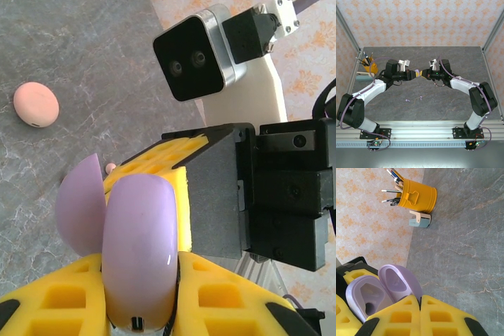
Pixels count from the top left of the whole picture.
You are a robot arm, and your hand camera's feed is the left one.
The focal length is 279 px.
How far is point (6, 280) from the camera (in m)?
0.235
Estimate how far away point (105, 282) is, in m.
0.069
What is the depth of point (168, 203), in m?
0.073
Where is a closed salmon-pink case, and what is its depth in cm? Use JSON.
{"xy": [36, 104], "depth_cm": 29.0}
